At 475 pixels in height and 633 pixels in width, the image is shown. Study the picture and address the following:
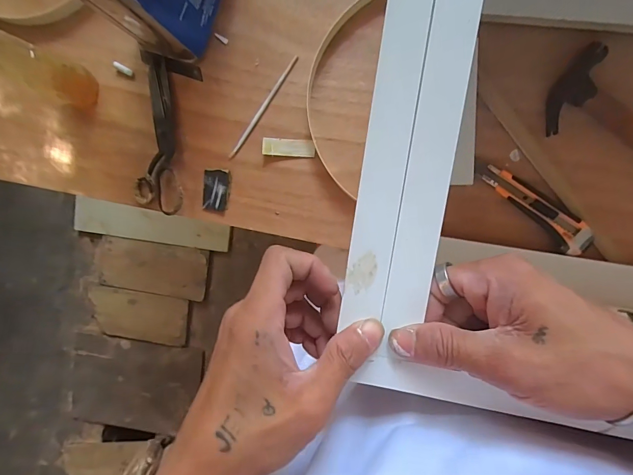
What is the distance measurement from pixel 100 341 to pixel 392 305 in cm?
143.4

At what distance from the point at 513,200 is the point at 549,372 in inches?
14.06

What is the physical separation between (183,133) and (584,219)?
544 millimetres

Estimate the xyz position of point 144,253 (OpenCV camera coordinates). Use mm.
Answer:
(-583, 54, 1251)

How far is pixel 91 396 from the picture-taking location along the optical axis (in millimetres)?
1450

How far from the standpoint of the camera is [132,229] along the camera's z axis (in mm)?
1219

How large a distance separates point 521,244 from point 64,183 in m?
0.65

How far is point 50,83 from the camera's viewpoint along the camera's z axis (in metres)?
0.49

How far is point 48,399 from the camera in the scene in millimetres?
1379

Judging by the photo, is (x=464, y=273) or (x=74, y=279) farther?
(x=74, y=279)

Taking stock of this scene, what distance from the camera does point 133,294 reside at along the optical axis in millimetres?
1319

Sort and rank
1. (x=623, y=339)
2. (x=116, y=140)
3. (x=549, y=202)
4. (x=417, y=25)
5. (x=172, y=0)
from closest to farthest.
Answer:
(x=623, y=339) → (x=417, y=25) → (x=172, y=0) → (x=549, y=202) → (x=116, y=140)

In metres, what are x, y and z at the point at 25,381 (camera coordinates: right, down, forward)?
(-1.057, 0.522, 1.339)

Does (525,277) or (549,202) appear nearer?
(525,277)

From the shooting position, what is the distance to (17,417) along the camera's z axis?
4.636 ft

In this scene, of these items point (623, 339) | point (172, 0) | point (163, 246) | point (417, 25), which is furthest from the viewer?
point (163, 246)

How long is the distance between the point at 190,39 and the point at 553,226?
51.2 cm

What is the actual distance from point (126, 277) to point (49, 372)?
472mm

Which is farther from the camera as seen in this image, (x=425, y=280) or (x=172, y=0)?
(x=172, y=0)

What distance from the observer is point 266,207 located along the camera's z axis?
0.52 metres

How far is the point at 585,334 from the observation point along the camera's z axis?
0.508ft

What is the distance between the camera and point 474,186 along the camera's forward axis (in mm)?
467

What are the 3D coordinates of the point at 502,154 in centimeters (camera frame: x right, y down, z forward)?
(24.0, -10.7, 47.5)
